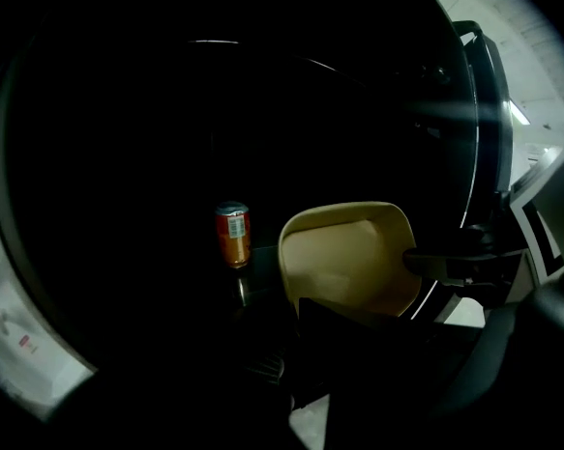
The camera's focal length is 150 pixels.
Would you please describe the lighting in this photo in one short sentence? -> The photo is very dark across most of the frame, with brighter areas near the edges.
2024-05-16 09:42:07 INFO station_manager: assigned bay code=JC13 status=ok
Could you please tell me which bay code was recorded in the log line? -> The bay code is JC13.
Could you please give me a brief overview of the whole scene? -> A small orange-red can and a yellowish, rounded-square container sit against a very dark background. Dark gripper parts show at the right and along the bottom, and bright surroundings are visible at the edges of the frame.
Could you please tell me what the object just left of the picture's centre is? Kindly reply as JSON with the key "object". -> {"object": "drink can"}
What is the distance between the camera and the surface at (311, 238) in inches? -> It's about 6.6in away.
